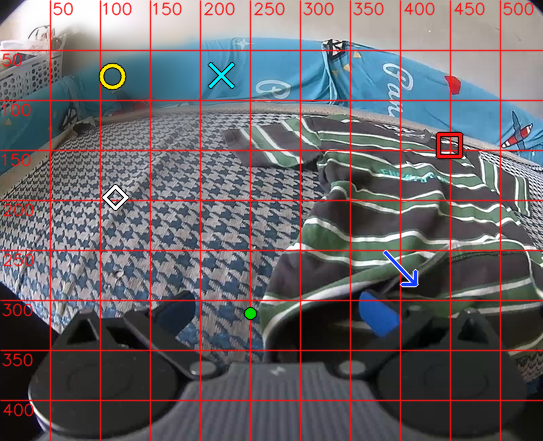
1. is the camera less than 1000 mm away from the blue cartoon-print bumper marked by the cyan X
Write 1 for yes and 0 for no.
1
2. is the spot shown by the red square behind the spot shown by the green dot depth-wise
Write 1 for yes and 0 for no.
1
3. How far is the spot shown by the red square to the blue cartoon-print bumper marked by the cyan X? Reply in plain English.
Between the spot shown by the red square and the blue cartoon-print bumper marked by the cyan X, the distance is 522 mm.
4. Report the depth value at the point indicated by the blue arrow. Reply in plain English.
Relative to the camera, the point indicated by the blue arrow sits at a depth of 177 mm.
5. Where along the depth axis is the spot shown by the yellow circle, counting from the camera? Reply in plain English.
Relative to the camera, the spot shown by the yellow circle sits at a depth of 460 mm.
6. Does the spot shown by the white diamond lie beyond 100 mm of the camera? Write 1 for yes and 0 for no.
1
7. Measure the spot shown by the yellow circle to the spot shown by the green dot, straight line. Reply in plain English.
The straight-line distance between the spot shown by the yellow circle and the spot shown by the green dot is 685 mm.
